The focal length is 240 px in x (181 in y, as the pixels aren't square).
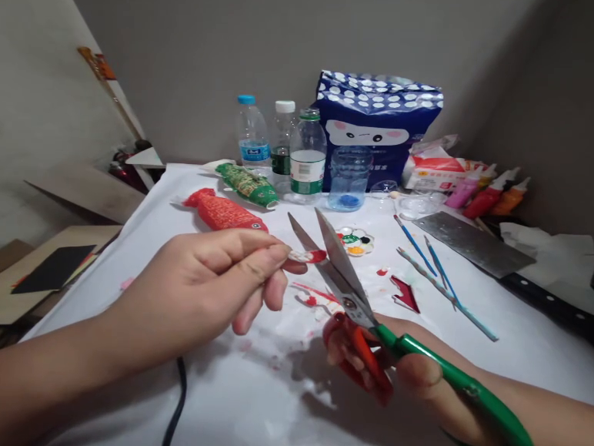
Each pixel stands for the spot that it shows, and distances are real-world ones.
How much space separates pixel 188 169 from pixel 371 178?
0.446 m

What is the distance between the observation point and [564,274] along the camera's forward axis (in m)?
0.329

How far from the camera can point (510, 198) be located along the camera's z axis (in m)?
0.418

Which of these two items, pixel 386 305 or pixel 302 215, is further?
pixel 302 215

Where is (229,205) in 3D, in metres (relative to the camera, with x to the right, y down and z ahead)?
(-0.109, -0.039, 0.393)

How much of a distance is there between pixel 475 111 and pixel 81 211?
2277mm

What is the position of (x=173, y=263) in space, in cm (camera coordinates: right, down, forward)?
(-6.1, 2.6, 12.4)

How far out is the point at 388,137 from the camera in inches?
16.03

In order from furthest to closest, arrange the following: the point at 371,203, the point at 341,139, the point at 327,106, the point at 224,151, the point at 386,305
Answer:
the point at 224,151 → the point at 371,203 → the point at 341,139 → the point at 327,106 → the point at 386,305

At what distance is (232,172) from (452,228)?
451 millimetres

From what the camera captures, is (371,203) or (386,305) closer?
(386,305)

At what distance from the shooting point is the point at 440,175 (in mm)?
480

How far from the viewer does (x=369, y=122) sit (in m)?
0.377

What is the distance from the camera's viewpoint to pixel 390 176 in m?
0.494

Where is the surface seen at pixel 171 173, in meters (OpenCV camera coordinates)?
(-0.317, -0.166, 0.609)

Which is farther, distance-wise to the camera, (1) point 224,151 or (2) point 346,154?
(1) point 224,151

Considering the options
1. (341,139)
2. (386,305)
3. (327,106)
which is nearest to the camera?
(386,305)

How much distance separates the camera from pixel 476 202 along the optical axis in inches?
17.08

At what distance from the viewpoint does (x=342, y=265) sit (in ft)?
0.508

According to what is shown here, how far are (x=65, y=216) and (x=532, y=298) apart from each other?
2.261 metres

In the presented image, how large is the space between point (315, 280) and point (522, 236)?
33.4cm

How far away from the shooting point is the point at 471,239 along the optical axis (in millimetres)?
407

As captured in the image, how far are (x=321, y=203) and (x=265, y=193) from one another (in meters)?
0.120
